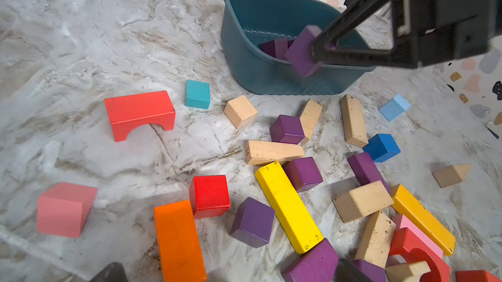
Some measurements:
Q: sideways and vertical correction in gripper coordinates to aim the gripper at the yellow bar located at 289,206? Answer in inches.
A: right: 2, then down: 2
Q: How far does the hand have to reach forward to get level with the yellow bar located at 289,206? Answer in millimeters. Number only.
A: 104
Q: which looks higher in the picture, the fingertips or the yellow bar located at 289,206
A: the yellow bar located at 289,206
